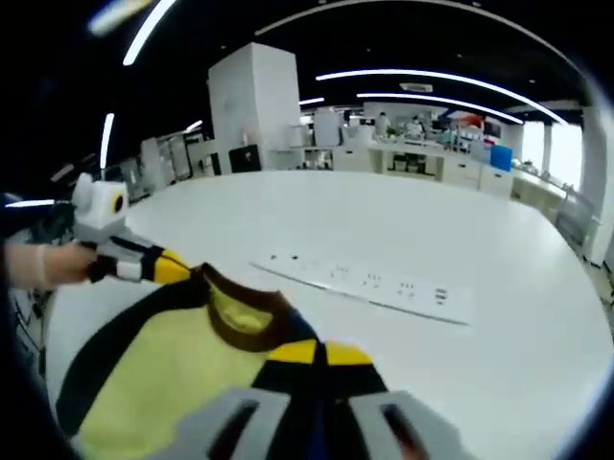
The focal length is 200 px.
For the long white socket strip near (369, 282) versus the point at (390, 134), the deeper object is the point at (390, 134).
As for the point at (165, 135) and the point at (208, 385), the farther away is the point at (165, 135).
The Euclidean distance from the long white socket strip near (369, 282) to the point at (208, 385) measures 0.21 m.
